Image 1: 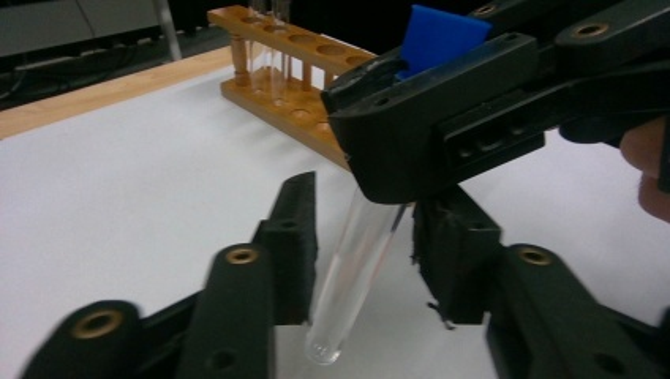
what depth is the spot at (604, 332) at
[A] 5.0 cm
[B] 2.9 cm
A
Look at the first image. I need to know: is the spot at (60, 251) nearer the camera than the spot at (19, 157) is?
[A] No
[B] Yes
B
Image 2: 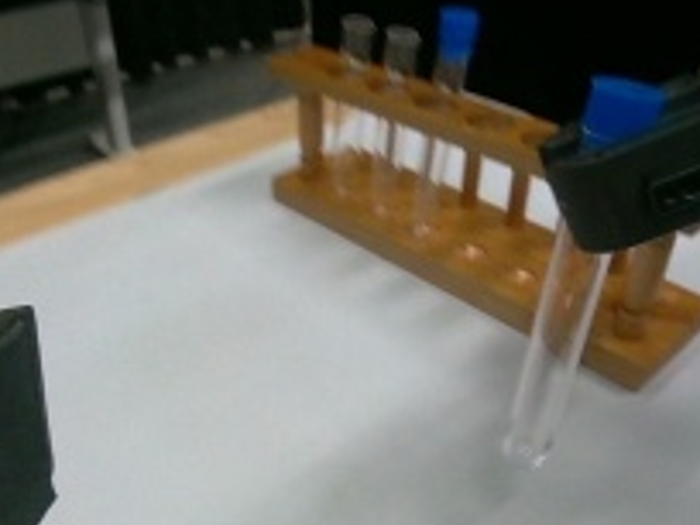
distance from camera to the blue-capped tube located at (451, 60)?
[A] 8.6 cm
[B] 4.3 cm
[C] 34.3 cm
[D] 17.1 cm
C
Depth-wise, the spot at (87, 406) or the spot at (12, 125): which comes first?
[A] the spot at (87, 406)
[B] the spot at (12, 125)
A
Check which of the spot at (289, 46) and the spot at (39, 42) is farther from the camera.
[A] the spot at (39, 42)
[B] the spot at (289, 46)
B
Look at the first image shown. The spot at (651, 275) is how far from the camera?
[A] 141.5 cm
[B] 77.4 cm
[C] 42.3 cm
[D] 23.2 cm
D
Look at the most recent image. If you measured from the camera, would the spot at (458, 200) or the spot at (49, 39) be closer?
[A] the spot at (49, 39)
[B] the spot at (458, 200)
B
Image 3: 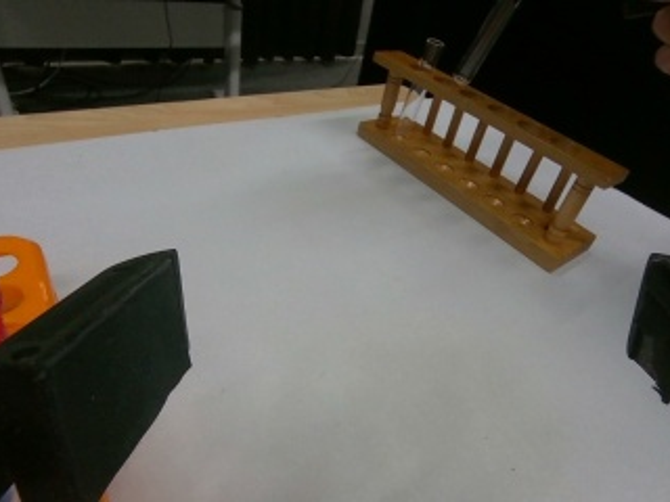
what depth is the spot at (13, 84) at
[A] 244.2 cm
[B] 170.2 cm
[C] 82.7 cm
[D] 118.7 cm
B
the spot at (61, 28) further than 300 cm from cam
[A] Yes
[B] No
B
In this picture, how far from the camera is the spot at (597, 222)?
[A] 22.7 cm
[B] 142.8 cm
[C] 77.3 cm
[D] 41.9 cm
D
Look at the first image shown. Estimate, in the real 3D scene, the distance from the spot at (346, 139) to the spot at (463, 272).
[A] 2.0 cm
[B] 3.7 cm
B
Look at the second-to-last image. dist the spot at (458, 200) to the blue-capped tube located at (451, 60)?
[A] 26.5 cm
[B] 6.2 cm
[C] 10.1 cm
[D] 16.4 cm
C
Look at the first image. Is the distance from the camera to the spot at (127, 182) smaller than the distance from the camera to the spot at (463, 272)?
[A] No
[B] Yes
A
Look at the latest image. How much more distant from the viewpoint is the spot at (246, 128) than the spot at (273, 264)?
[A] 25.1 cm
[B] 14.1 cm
B
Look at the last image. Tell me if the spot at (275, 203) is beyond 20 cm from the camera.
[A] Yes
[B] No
A
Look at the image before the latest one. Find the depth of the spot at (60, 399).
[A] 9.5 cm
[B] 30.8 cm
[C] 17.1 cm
B
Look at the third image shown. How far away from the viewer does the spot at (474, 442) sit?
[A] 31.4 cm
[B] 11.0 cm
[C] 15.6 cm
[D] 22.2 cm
D
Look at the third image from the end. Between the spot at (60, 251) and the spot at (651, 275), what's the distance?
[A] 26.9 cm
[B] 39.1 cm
B
